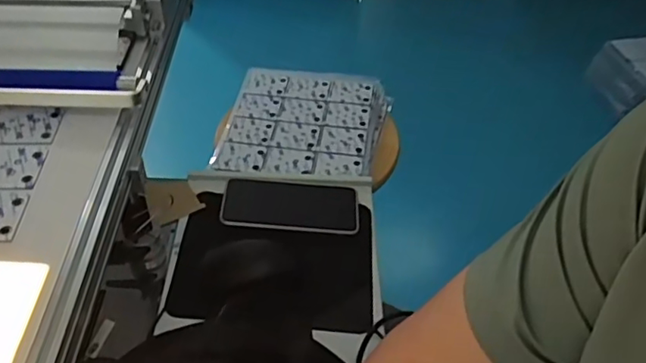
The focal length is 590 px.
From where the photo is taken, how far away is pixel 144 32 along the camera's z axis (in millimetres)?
672

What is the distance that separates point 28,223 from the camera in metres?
0.468

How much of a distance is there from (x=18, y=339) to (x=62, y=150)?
20.0 centimetres

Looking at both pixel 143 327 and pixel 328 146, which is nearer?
pixel 143 327

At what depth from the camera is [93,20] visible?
69.5 centimetres

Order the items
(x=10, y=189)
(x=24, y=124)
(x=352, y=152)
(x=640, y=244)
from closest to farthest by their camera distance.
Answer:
(x=640, y=244)
(x=10, y=189)
(x=24, y=124)
(x=352, y=152)

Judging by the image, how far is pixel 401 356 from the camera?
40.6cm

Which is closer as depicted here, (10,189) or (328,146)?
(10,189)

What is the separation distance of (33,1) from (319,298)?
49.2 centimetres

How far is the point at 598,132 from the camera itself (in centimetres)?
211.3

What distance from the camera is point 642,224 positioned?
0.289 meters

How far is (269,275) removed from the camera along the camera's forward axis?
0.617 metres

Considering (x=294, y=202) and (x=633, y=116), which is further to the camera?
(x=294, y=202)

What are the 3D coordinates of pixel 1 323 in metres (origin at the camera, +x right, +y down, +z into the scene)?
(-0.234, 0.103, 0.406)

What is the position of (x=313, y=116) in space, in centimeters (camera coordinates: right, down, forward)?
(-1.7, -10.2, 92.2)

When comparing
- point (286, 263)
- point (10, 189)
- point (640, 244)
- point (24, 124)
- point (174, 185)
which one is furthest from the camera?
point (174, 185)

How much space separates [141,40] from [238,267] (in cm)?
29.0

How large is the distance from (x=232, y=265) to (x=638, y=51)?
5.308 feet

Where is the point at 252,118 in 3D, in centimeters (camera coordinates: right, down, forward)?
(-11.2, -9.9, 91.4)

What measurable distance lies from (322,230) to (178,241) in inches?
6.59

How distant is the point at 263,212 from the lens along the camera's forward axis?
0.674 meters

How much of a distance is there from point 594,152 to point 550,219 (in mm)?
48

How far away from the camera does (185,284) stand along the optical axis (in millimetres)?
619
